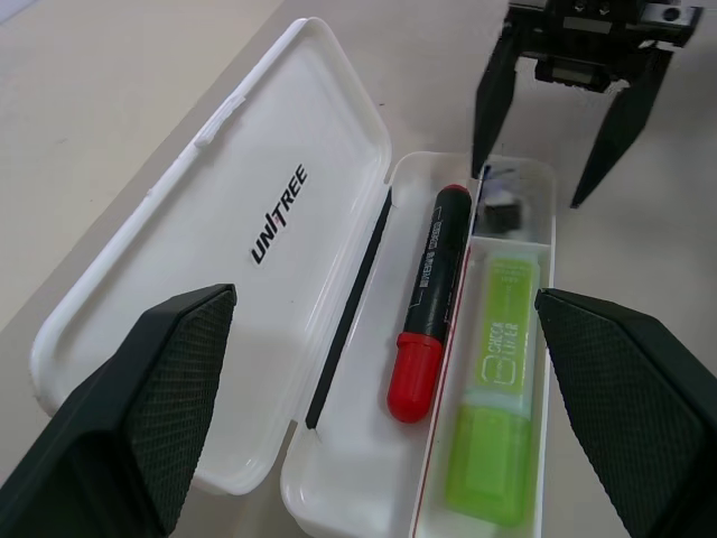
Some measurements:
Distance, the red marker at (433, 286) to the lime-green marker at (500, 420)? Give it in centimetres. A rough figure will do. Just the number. 7
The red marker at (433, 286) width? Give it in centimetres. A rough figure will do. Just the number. 2
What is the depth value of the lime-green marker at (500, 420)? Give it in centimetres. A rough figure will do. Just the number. 16
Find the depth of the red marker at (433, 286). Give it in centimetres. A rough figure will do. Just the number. 20
